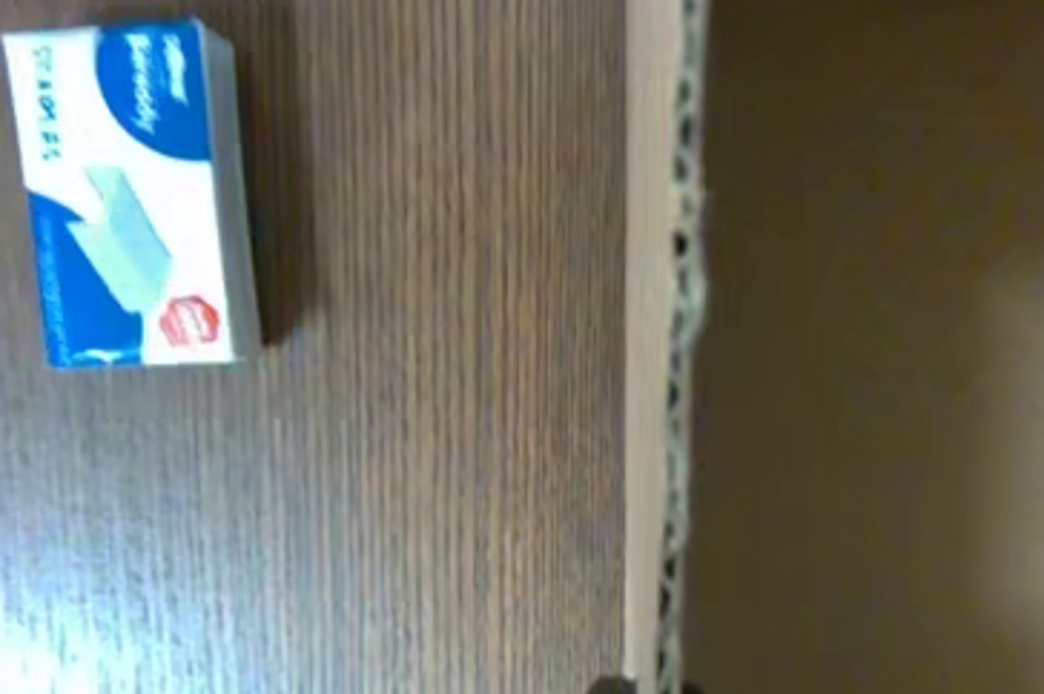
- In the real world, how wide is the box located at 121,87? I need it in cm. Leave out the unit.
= 3.1
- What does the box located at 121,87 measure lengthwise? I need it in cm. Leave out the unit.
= 5.1
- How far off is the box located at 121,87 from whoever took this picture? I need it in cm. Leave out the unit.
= 13.9
